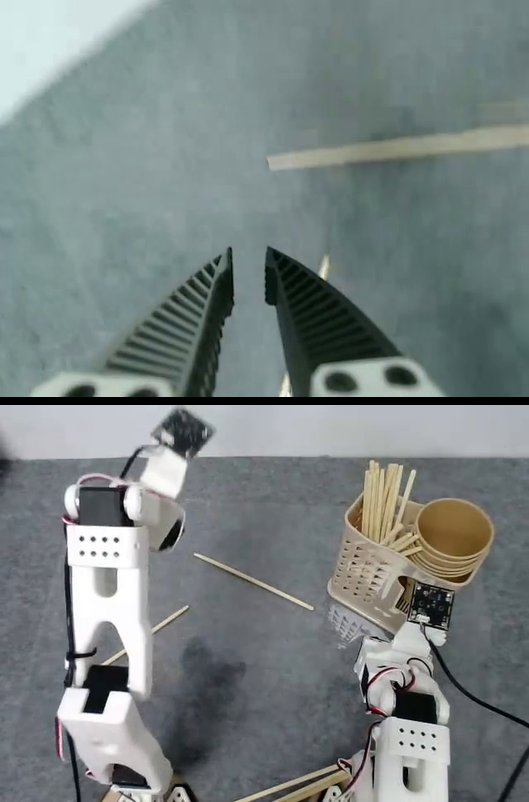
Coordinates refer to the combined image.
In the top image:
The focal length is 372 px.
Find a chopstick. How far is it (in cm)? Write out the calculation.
Location: (397, 150)
Endpoints: (397, 138), (399, 158)
Size in pixels = √((399 - 397)² + (158 - 138)²) = 20 px
True size ≈ 1.5 cm
Depth = focal length × true size / size in pixels = 372 × 1.5 / 20 = 27.9 cm
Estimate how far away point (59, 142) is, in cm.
34.0
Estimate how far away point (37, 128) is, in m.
0.347
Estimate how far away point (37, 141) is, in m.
0.346
